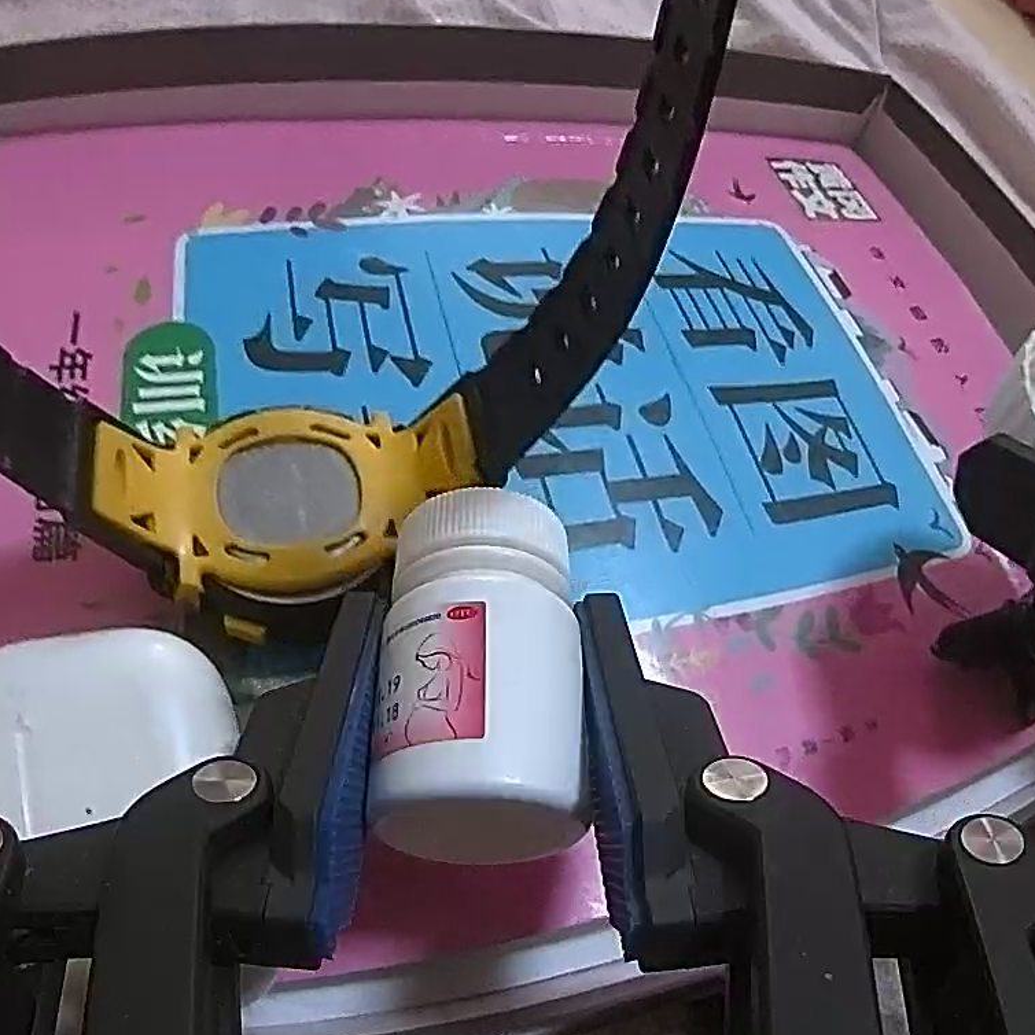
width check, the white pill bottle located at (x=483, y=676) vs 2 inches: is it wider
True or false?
False.
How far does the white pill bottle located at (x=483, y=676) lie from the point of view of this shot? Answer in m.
Approx. 0.09 meters.
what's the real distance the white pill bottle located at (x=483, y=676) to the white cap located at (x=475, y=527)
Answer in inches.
Approx. 1 inch.
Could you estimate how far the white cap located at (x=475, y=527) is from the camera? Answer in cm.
Approx. 11 centimeters.
